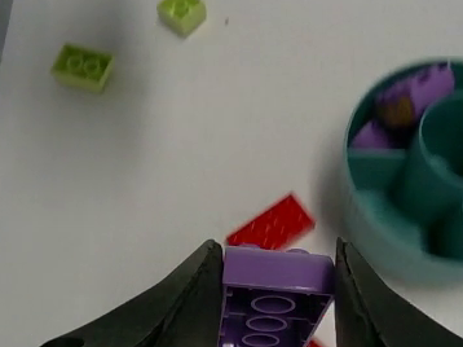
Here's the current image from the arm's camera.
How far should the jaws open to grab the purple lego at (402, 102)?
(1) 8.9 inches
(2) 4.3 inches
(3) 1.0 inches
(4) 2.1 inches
3

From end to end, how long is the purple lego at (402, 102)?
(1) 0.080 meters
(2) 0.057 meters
2

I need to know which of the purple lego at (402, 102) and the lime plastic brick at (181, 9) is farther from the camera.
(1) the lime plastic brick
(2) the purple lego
1

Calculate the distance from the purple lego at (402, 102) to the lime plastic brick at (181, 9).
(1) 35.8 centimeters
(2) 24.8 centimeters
2

